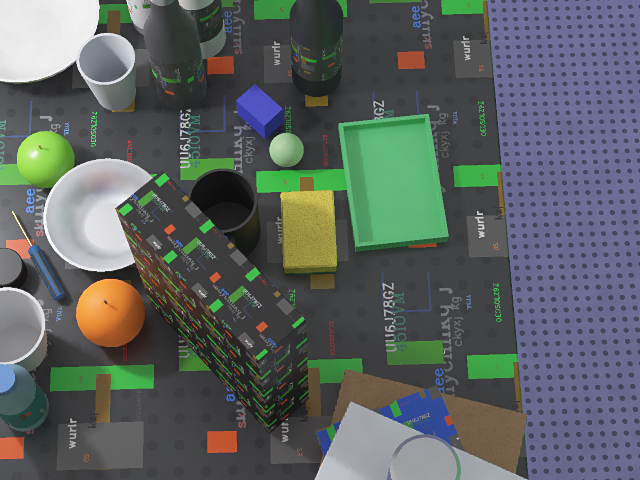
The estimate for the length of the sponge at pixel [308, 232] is ten centimetres.
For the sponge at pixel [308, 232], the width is six centimetres.
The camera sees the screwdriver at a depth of one hundred fifty-two centimetres.
